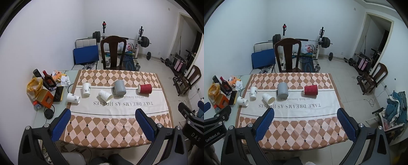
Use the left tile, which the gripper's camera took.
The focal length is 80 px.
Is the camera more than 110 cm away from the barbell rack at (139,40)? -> yes
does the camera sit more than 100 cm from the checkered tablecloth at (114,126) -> no
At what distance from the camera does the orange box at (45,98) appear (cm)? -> 46.4
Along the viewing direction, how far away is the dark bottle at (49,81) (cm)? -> 59.2
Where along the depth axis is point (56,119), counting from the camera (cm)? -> 7.9
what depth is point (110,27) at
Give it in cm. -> 170.9
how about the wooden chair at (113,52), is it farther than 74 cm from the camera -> yes
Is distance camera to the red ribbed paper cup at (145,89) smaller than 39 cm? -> no
